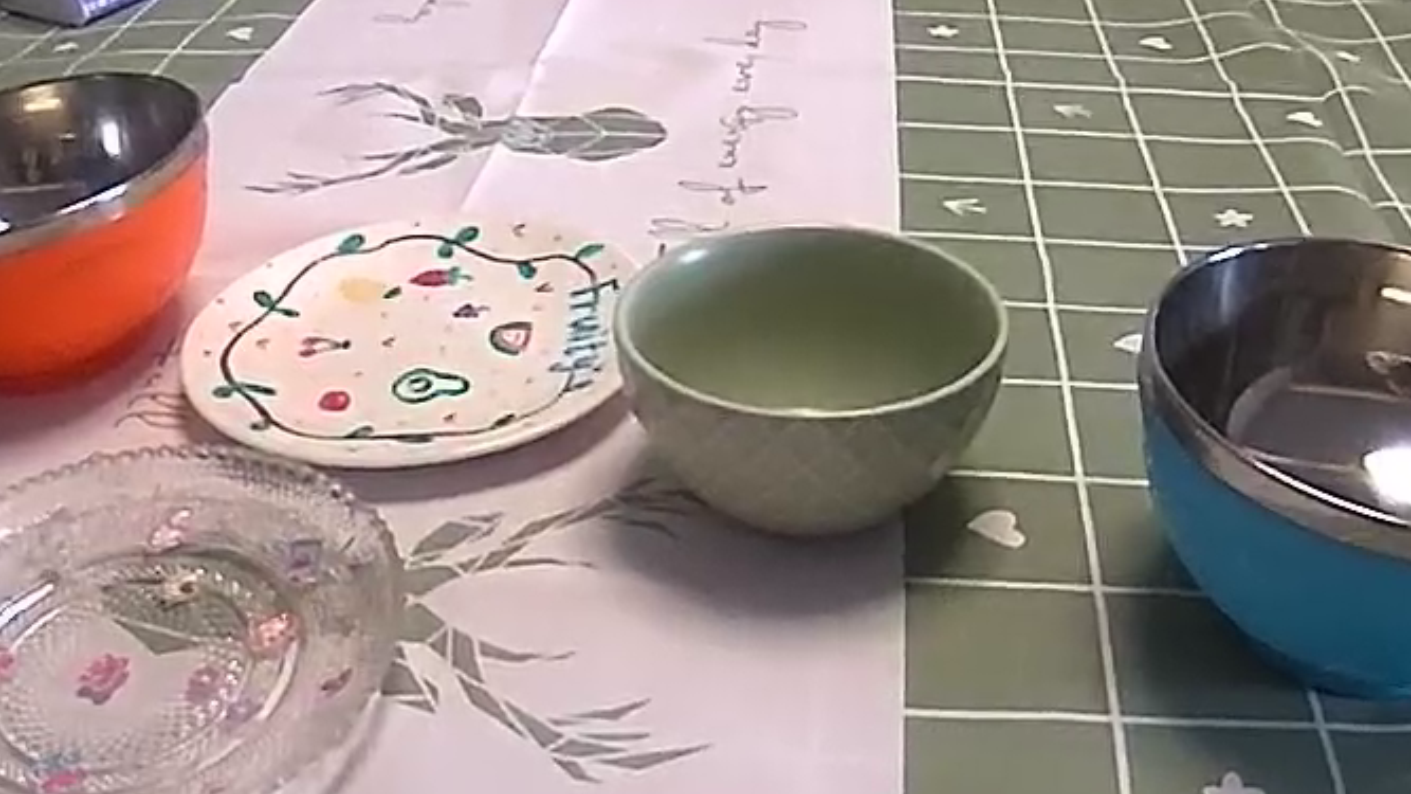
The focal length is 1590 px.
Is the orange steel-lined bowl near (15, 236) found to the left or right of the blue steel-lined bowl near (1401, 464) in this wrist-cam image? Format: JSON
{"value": "left"}
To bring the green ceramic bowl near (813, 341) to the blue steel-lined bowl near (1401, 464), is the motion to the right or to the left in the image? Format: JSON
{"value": "right"}
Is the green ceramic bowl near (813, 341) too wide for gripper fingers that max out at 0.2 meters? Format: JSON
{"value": false}
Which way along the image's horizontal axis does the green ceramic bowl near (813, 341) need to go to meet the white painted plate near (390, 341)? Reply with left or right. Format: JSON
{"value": "left"}
